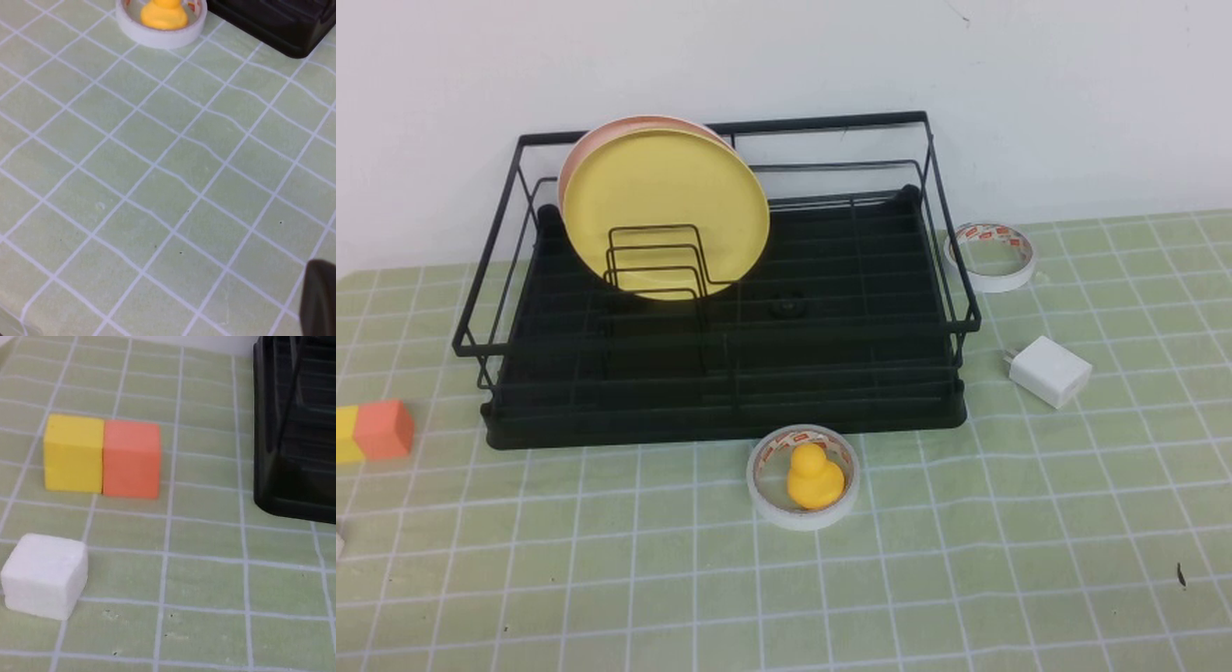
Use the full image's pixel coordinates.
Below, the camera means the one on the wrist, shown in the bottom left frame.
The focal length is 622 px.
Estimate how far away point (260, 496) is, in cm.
43.2
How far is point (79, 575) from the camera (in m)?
0.334
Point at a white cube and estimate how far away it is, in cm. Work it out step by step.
Position in the image: (44, 576)
Opposite edges: (3, 566), (85, 584)
Size in pixels = sqrt((85 - 3)^2 + (584 - 566)^2) = 84 px
Real size ≈ 4.3 cm
Distance from the camera = focal length * real size / size in pixels = 622 * 4.3 / 84 = 31.8 cm
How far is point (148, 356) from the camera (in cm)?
59.9
